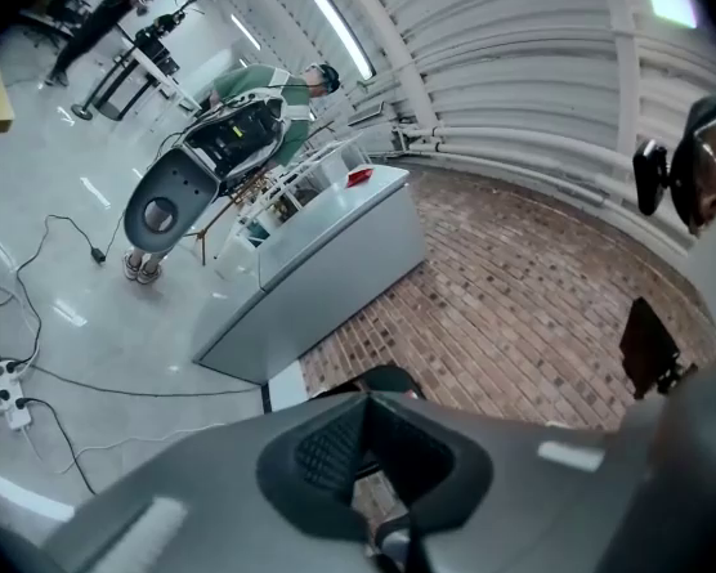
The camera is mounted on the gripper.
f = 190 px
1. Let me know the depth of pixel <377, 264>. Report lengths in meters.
1.029 meters
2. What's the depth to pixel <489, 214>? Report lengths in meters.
1.154 meters
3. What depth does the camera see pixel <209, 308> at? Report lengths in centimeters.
104.5 centimeters
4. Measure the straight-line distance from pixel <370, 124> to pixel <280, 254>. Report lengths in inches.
102.3 inches
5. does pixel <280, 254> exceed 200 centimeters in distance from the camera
nope
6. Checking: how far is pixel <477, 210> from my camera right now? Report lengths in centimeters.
122.9 centimeters
